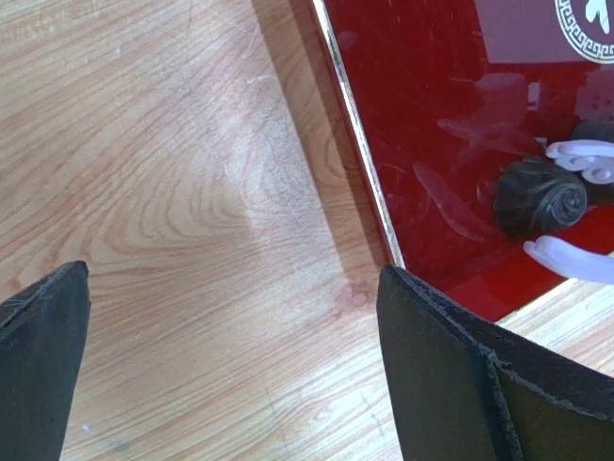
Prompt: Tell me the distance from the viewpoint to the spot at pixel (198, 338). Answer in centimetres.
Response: 18.7

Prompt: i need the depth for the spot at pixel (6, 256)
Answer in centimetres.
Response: 15.5

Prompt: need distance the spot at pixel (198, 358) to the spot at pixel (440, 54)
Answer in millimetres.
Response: 122

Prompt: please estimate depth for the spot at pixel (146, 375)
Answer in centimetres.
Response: 18.2

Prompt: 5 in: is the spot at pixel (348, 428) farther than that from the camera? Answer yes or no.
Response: yes

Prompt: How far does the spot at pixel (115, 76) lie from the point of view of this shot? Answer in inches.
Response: 6.2

